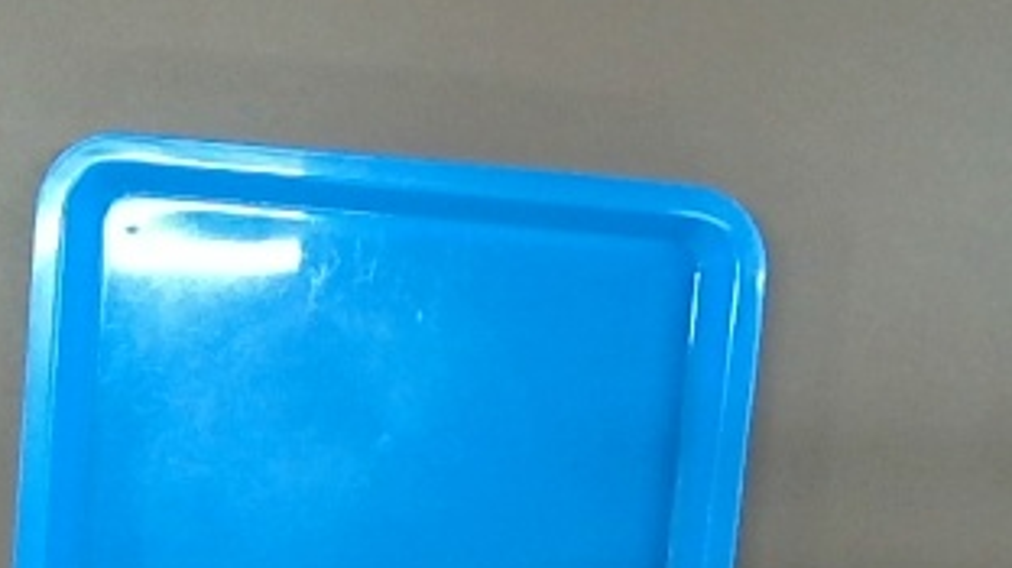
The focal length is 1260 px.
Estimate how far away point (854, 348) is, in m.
0.608
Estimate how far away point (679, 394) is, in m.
0.609
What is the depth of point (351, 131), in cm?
59.8
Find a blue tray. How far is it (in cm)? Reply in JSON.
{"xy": [381, 446], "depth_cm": 60.9}
